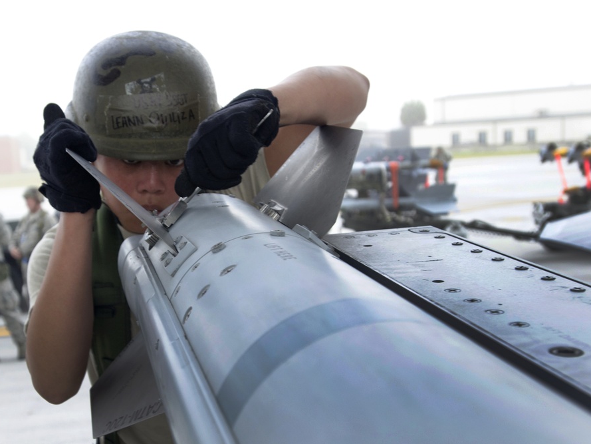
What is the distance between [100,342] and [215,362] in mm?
898

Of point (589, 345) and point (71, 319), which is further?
point (71, 319)

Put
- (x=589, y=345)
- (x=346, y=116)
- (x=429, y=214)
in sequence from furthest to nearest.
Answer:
(x=429, y=214) > (x=346, y=116) > (x=589, y=345)

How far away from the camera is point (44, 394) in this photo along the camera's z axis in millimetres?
1384

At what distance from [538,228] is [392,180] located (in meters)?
2.33

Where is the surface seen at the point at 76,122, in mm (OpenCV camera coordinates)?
(-611, -278, 1532)

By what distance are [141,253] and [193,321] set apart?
503 mm

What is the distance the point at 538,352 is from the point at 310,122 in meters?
0.95

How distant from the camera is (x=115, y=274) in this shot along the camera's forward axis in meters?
1.49

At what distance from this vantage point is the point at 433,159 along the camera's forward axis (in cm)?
978

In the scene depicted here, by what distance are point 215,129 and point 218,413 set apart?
1.93ft

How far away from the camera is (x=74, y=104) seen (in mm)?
1508

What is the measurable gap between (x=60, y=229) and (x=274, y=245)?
0.67 m

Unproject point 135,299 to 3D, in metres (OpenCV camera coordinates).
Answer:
(-0.32, 0.16, 1.12)

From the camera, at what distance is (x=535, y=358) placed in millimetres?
555

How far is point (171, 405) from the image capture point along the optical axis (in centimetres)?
75

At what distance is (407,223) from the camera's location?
336 inches

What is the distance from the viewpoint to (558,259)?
6783 millimetres

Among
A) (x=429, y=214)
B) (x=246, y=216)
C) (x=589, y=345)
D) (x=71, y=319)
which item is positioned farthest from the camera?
(x=429, y=214)

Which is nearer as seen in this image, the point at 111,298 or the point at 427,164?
the point at 111,298

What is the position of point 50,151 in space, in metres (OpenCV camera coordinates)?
(-0.51, -0.15, 1.16)

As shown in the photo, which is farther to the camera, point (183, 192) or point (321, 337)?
point (183, 192)

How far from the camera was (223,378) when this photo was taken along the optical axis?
628 millimetres
